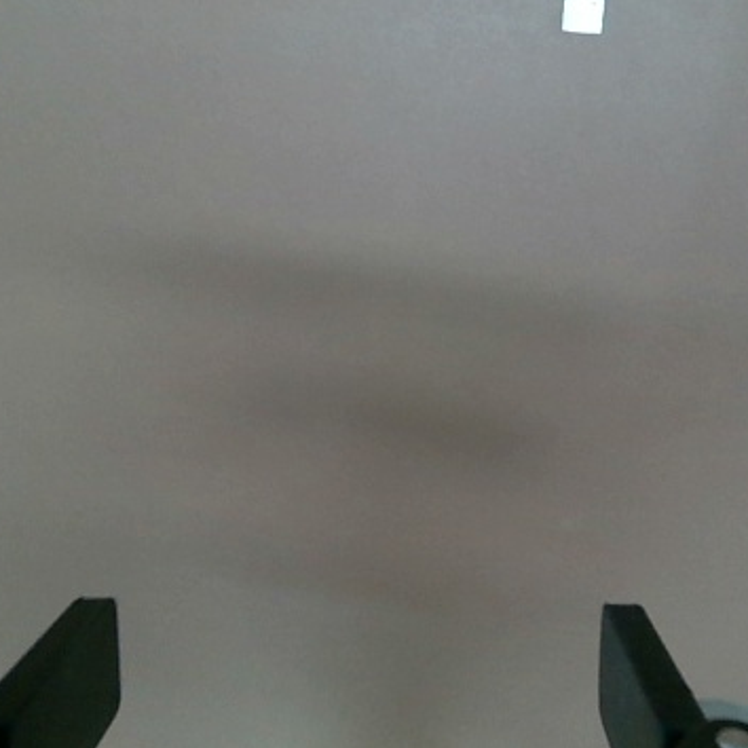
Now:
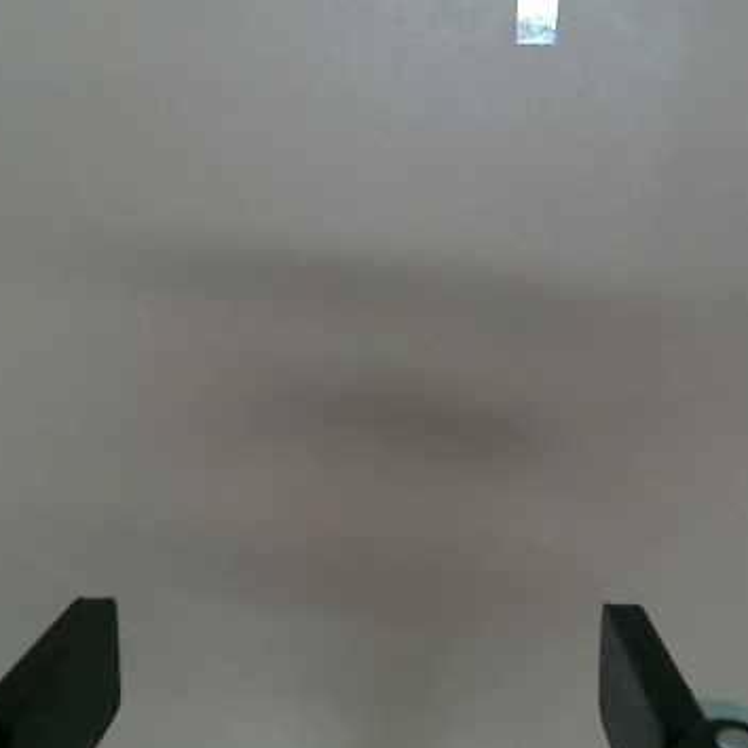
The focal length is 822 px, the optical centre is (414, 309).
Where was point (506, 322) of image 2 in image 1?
[538, 309]
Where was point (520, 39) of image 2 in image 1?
[567, 26]
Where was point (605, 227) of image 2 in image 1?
[642, 218]
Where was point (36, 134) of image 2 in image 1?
[78, 102]
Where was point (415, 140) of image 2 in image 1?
[456, 124]
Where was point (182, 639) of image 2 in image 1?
[198, 615]
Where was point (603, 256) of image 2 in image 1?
[638, 247]
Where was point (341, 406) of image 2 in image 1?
[369, 387]
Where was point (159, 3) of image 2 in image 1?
out of view
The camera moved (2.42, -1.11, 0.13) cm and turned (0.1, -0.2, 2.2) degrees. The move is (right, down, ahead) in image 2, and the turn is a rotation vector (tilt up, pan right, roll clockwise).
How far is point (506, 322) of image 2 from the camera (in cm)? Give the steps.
Same point in image 1: (538, 309)
Lens distortion: small
With the camera's turn undone = (538, 309) rotated by (-0.1, 0.2, -2.2) degrees = (541, 306)
Parallax in x = 541 - 506 = 35 px
Pixels from centre = 541 - 414 = 127 px
Depth = (focal length * move right - pixels from centre * move ahead) / parallax = (822 * 2.42 - 127 * 0.13) / 35 = (1989.24 - 16.51) / 35 = 1972.73 / 35 = 56.4 cm
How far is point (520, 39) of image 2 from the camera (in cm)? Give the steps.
Same point in image 1: (567, 26)
Lens distortion: small
With the camera's turn undone = (567, 26) rotated by (-0.1, 0.2, -2.2) degrees = (559, 22)
Parallax in x = 559 - 520 = 39 px
Pixels from centre = 559 - 414 = 145 px
Depth = (focal length * move right - pixels from centre * move ahead) / parallax = (822 * 2.42 - 145 * 0.13) / 39 = (1989.24 - 18.85) / 39 = 1970.39 / 39 = 50.5 cm
